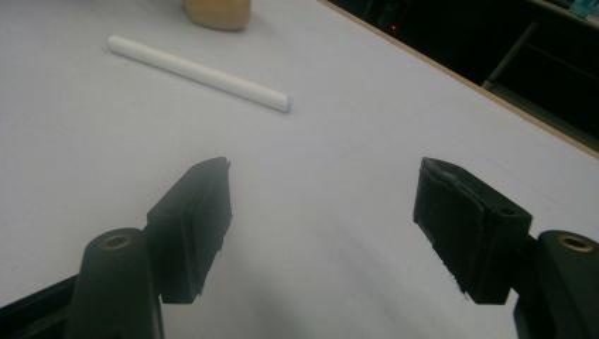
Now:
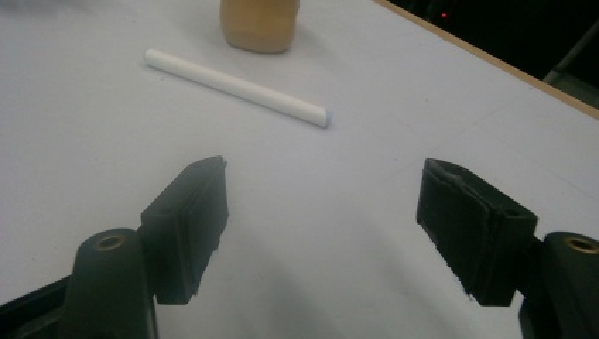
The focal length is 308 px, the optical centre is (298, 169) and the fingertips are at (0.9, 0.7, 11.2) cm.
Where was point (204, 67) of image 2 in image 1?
[169, 54]
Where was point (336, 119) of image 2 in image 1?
[296, 104]
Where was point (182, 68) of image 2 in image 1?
[148, 54]
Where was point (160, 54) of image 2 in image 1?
[124, 40]
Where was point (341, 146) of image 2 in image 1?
[301, 129]
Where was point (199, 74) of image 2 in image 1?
[165, 60]
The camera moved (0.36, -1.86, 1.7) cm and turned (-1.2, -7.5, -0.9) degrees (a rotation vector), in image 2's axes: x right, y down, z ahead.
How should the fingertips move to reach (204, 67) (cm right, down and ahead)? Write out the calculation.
Match in image 1: (169, 54)
Lens distortion: small
Without the rotation = (169, 54) rotated by (1.2, 7.5, 0.9) degrees = (215, 50)
Disparity in y = 50 - 67 = -17 px
Pixels from centre = 50 - 169 = -119 px
Depth = (focal length * move down - pixels from centre * move ahead) / disparity = (308 * (-1.86) - (-119) * 1.7) / (-17) = (-572.88 - (-202.3)) / (-17) = -370.58 / (-17) = 21.8 cm
Right of the camera = (x - centre x) * depth / focal length = (204 - 298) * 21.8 / 308 = -6.7 cm
Down from the camera = (y - centre y) * depth / focal length = (67 - 169) * 21.8 / 308 = -7.2 cm
From the fingertips = (right, down, depth) - fingertips = (-6.7, -7.2, 21.8) - (0.9, 0.7, 11.2) = (-7.6, -7.9, 10.6) cm
Is that point where the fingertips would close? no
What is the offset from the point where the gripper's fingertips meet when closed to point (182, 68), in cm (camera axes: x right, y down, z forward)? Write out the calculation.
Match in image 1: (148, 54)
Lens distortion: small
Without the rotation = (148, 54) rotated by (1.2, 7.5, 0.9) degrees = (196, 51)
Disparity in y = 51 - 68 = -17 px
Pixels from centre = 51 - 169 = -118 px
Depth = (focal length * move down - pixels from centre * move ahead) / disparity = (308 * (-1.86) - (-118) * 1.7) / (-17) = (-572.88 - (-200.6)) / (-17) = -372.28 / (-17) = 21.9 cm
Right of the camera = (x - centre x) * depth / focal length = (182 - 298) * 21.9 / 308 = -8.2 cm
Down from the camera = (y - centre y) * depth / focal length = (68 - 169) * 21.9 / 308 = -7.2 cm
From the fingertips = (right, down, depth) - fingertips = (-8.2, -7.2, 21.9) - (0.9, 0.7, 11.2) = (-9.1, -7.9, 10.7) cm
Is that point where the fingertips would close? no
